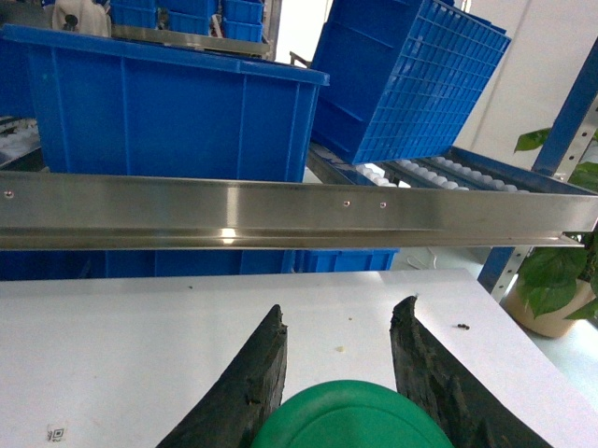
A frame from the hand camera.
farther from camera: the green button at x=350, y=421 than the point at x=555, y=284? No.
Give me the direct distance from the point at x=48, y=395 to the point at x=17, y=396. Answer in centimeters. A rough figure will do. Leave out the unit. 3
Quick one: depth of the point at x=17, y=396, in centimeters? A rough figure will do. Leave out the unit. 38
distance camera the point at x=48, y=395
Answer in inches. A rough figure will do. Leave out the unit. 15
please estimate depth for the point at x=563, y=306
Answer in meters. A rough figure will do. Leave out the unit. 1.38
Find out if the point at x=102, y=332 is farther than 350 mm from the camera Yes.
